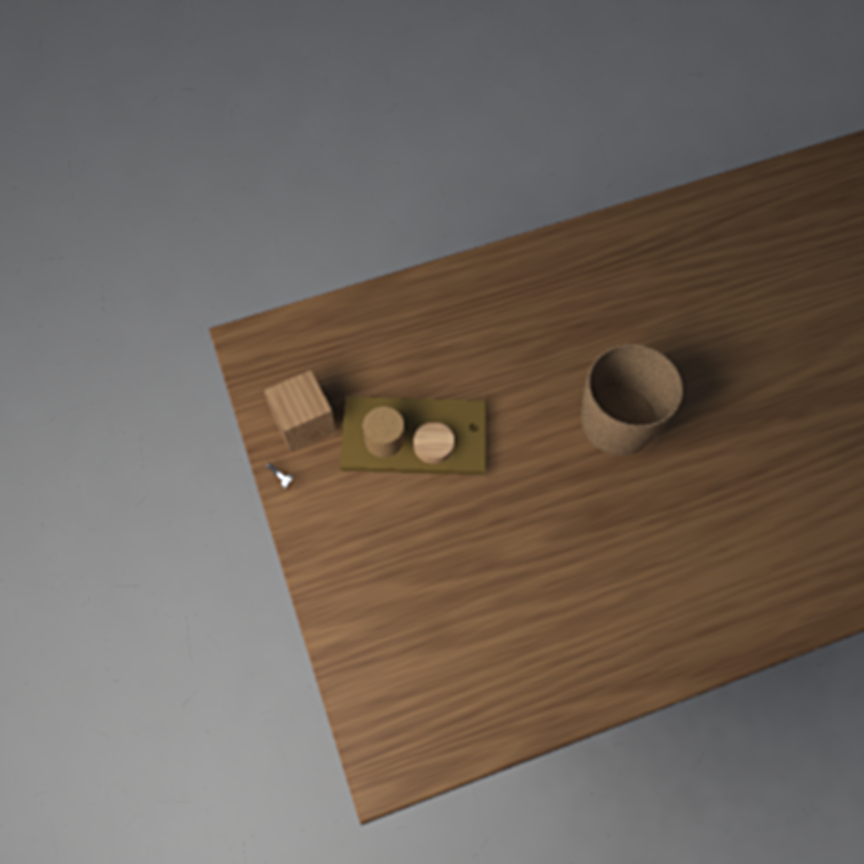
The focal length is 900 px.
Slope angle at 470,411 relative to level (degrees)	0°
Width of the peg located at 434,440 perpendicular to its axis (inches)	1.5 in
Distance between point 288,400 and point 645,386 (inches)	13.9 in
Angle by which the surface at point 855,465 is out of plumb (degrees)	90°
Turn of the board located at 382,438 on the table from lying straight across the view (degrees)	2°
